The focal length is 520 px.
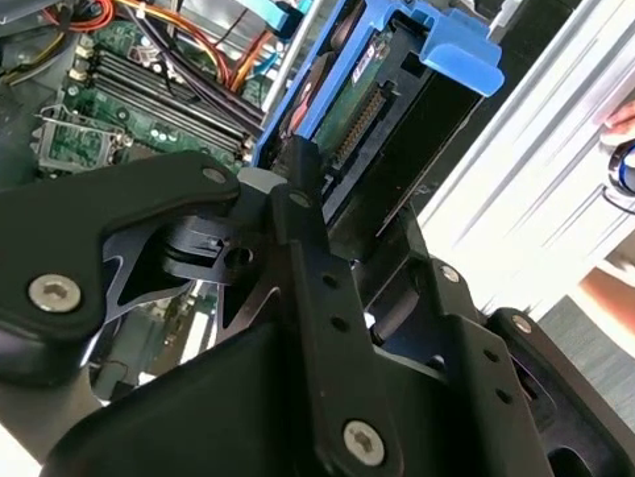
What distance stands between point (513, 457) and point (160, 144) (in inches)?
16.60

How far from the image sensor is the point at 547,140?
45.1 cm

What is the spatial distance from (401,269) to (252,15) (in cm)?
33.1

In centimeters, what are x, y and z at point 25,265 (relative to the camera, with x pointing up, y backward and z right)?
(-0.4, -6.9, -3.9)

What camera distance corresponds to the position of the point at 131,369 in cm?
43.6

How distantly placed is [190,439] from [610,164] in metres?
0.47

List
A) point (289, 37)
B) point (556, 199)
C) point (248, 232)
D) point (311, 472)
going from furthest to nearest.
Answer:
point (556, 199), point (289, 37), point (248, 232), point (311, 472)

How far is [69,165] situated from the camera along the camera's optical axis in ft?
1.46

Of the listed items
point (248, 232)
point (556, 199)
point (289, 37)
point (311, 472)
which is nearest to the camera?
point (311, 472)

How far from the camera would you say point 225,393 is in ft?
0.23

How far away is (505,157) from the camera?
0.46 metres

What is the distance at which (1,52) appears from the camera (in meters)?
0.41

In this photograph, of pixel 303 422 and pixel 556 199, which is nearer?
pixel 303 422

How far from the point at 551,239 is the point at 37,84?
48.5 centimetres

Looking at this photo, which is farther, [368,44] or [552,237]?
[552,237]

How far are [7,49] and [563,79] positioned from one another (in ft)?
1.48

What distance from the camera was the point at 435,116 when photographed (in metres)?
0.13

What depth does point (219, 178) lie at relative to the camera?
109 mm

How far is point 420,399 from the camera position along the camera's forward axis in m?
0.09

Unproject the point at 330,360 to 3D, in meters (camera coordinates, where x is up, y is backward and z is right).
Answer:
(-0.017, -0.074, 0.002)

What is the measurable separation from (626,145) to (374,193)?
0.38 metres

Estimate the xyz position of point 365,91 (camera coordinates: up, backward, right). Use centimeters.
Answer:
(3.7, -13.2, 1.2)
